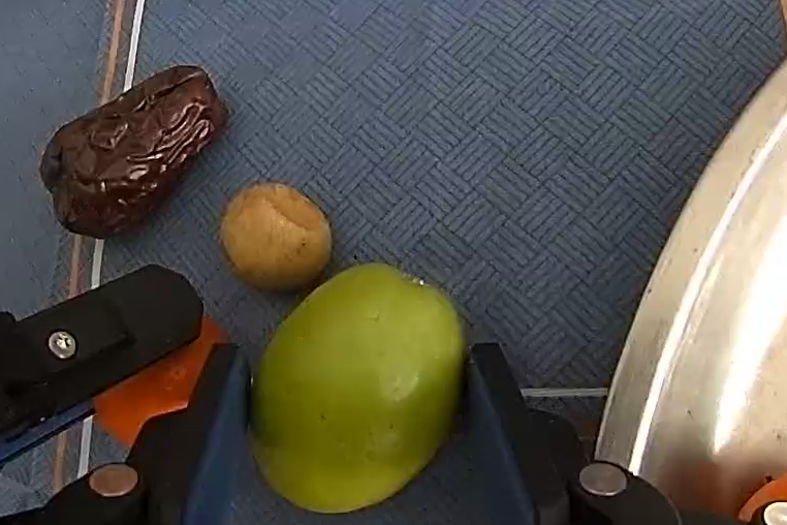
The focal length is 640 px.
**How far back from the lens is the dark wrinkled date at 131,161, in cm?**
15.5 centimetres

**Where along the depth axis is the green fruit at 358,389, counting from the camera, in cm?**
10.4 centimetres

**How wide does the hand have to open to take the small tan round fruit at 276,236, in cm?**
2.6 centimetres

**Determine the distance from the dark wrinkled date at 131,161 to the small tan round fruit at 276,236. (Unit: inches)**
1.8 inches

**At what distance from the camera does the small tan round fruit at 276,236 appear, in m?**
0.138 metres

